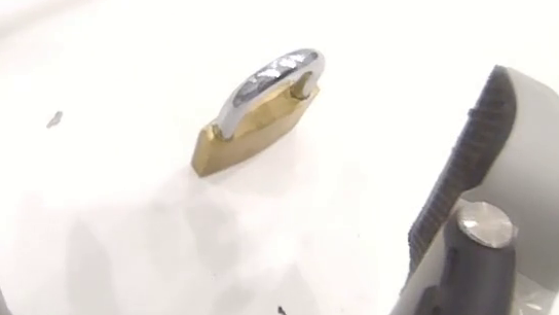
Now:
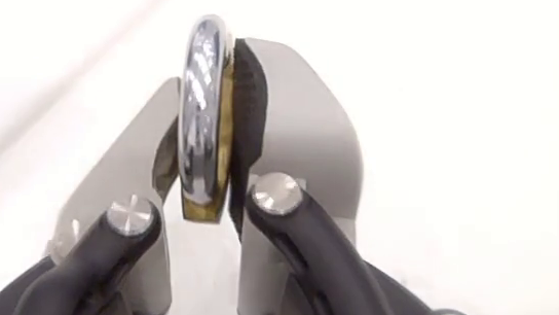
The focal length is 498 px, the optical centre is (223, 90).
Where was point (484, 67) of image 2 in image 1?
[464, 92]
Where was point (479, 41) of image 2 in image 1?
[466, 71]
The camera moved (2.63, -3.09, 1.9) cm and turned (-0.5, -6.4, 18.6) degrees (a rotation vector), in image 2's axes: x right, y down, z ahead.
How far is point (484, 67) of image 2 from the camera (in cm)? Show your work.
Match in image 1: (464, 92)
Lens distortion: small
Corrected for the turn = (464, 92) rotated by (0.5, 6.4, -18.6) degrees = (522, -4)
Shift in y = -4 − 67 = -71 px
Pixels from centre = -4 − 90 = -94 px
Depth = (focal length × move down − pixels from centre × move ahead) / shift = (498 × (-3.09) − (-94) × 1.9) / (-71) = (-1538.82 − (-178.6)) / (-71) = -1360.22 / (-71) = 19.2 cm
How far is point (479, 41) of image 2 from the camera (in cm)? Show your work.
Match in image 1: (466, 71)
Lens distortion: small
Corrected for the turn = (466, 71) rotated by (0.5, 6.4, -18.6) degrees = (517, -25)
Shift in y = -25 − 41 = -66 px
Pixels from centre = -25 − 90 = -115 px
Depth = (focal length × move down − pixels from centre × move ahead) / shift = (498 × (-3.09) − (-115) × 1.9) / (-66) = (-1538.82 − (-218.5)) / (-66) = -1320.32 / (-66) = 20.0 cm
